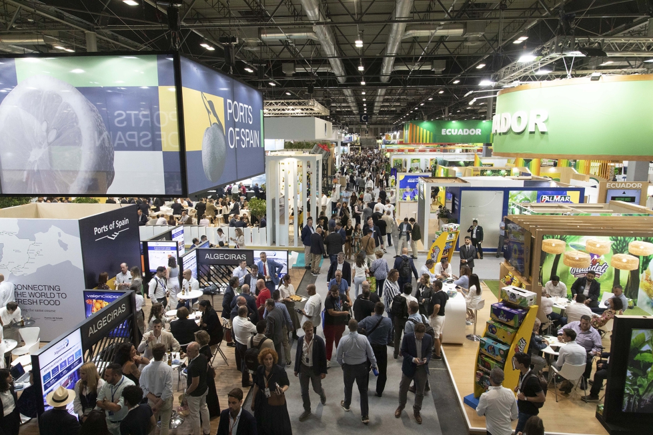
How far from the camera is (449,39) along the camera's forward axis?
14.3 meters

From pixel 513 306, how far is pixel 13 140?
5289mm

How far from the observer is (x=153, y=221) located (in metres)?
14.0

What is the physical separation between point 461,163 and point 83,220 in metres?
20.3

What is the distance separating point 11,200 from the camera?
34.6 ft

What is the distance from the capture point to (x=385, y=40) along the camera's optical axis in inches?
598

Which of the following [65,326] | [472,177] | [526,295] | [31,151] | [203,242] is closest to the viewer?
[31,151]

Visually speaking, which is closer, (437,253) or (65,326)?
(65,326)

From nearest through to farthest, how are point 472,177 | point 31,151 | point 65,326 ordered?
point 31,151 → point 65,326 → point 472,177

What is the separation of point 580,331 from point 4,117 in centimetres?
653

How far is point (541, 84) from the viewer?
8.61 ft

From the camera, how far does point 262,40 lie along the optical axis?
484 inches

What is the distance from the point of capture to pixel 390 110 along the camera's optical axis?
1697 inches

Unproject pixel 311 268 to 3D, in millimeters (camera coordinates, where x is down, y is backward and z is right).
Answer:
(1319, -11164, -399)

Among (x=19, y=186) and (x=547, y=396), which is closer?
(x=19, y=186)

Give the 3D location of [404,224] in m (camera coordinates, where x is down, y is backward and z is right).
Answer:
(0.20, -11.55, 2.10)

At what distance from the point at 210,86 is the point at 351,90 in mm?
23169

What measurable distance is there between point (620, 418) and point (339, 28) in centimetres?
1253

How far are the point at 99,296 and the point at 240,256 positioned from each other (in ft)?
9.56

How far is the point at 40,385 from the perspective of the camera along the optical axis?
14.1 ft

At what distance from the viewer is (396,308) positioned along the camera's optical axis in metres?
6.19

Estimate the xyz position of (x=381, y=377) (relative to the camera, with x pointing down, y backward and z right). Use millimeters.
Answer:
(2064, -5531, 714)

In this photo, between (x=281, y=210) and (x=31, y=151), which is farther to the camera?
(x=281, y=210)
